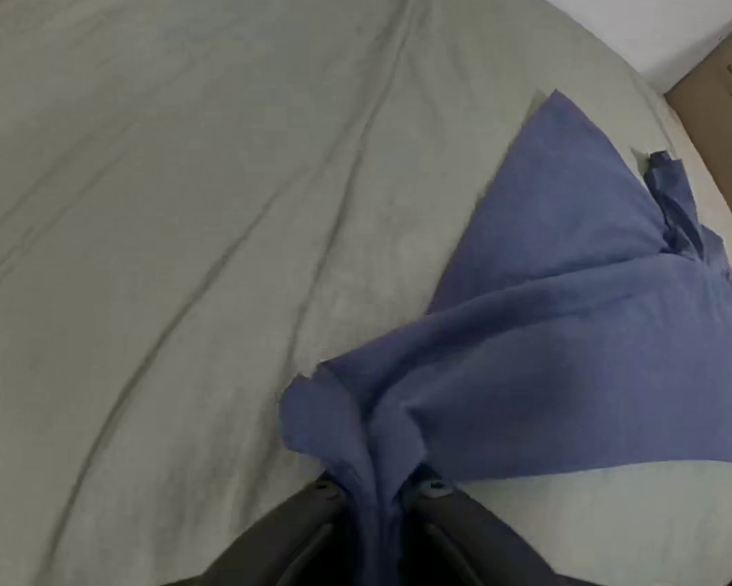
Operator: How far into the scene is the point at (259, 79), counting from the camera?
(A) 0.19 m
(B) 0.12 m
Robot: A
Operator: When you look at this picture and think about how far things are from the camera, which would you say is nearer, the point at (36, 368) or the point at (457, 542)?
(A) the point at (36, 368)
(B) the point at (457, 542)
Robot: B
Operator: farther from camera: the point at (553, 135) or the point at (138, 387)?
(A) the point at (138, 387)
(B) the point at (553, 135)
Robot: B
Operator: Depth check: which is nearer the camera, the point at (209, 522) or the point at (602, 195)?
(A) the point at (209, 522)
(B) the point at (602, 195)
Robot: A
